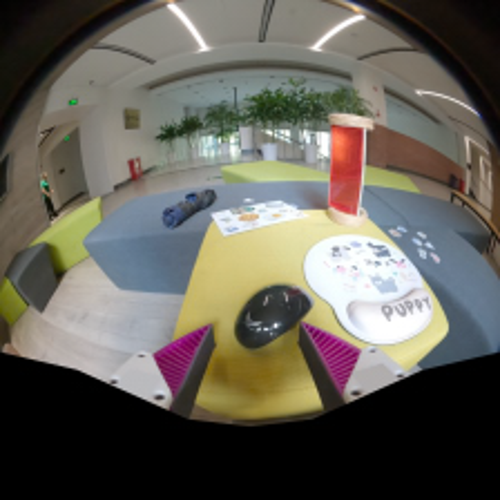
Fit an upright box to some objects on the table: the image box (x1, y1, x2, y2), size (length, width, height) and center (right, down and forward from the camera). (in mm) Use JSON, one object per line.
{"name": "black computer mouse", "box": [234, 283, 312, 348], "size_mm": [94, 53, 30], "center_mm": [24, 77, 215]}

